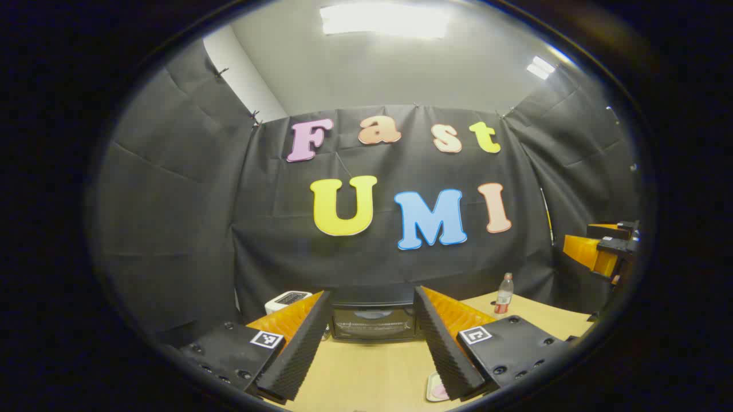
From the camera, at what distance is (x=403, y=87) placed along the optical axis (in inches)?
76.63

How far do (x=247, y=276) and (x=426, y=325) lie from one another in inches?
44.90

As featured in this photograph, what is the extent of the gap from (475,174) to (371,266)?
0.829 m

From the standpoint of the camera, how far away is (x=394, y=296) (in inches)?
30.49

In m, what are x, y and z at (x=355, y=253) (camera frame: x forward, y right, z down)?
(0.865, -0.053, 0.245)

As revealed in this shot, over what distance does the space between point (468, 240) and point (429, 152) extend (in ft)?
1.985

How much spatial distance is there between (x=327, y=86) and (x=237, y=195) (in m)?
2.262

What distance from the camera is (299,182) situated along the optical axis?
1008 millimetres

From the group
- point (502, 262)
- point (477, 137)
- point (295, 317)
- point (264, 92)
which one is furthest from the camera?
point (264, 92)

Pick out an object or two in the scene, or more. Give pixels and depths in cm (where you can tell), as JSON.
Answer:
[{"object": "small bottle", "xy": [504, 294], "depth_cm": 45.9}, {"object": "bench", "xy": [366, 372]}, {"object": "white toaster", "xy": [286, 299], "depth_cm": 58.8}, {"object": "dark oven", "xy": [372, 322], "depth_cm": 48.3}]

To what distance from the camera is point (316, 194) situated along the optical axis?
3.163ft

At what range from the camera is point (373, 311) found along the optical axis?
1.596 ft

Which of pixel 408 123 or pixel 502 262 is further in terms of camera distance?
pixel 408 123

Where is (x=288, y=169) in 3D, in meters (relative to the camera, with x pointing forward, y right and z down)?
(1.053, -0.489, -0.288)

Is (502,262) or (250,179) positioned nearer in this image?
(502,262)

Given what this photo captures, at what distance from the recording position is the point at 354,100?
2313 mm

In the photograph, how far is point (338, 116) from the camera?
3.865 feet

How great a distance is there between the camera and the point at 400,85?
1922 mm
